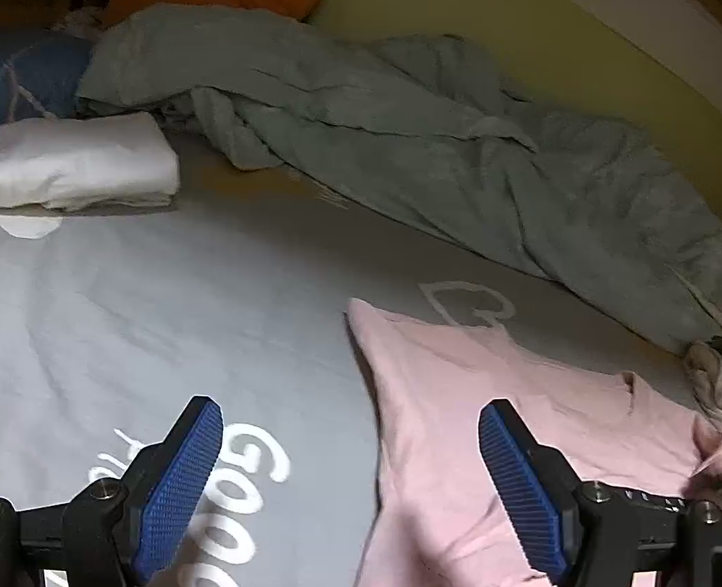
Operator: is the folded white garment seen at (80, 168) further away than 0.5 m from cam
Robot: Nope
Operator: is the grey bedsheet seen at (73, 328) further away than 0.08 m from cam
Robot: Yep
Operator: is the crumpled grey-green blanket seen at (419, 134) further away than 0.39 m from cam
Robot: Yep
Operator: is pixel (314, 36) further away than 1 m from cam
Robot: Nope
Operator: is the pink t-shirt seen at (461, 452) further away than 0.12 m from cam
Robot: Yep
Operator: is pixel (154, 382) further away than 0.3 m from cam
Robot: Nope
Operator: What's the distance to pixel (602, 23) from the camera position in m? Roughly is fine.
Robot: It's roughly 0.81 m from the lens.
